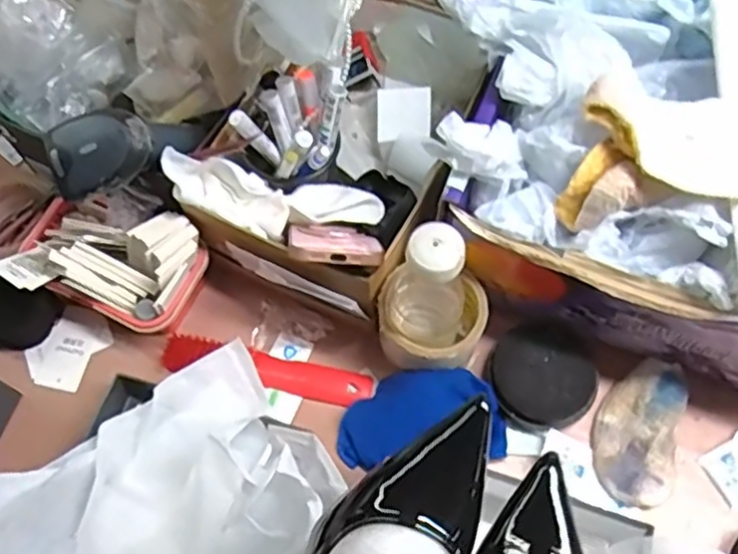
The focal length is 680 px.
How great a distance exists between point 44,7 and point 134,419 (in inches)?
13.87

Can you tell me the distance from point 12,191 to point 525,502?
587mm

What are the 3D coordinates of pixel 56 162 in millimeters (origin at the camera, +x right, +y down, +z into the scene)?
(-259, -95, 566)

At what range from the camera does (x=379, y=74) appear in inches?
26.56

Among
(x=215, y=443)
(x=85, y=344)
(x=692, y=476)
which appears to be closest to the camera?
(x=215, y=443)

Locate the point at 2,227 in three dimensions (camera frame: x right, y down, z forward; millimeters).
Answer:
(-369, -50, 687)

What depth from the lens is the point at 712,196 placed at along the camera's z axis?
466mm

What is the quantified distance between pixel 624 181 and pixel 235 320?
14.47 inches

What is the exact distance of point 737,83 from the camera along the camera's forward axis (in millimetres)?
495

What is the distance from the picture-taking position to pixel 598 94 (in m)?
0.484

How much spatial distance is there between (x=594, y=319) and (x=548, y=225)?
0.351 ft

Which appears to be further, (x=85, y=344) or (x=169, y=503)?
(x=85, y=344)

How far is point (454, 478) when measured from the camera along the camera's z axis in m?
0.351

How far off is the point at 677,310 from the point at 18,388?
1.860 feet

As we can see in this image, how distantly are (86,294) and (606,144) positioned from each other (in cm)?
44.9

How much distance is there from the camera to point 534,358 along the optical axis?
0.580 metres

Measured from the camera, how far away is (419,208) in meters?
0.564

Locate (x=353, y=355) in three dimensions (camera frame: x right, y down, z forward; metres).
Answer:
(-0.014, 0.073, 0.636)

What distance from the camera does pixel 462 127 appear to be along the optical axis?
20.41 inches

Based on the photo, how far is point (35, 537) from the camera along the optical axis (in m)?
0.513

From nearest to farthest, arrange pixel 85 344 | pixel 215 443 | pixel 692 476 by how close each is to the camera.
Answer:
pixel 215 443
pixel 692 476
pixel 85 344

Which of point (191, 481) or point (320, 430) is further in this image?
point (320, 430)

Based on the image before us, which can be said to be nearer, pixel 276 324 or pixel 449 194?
pixel 449 194
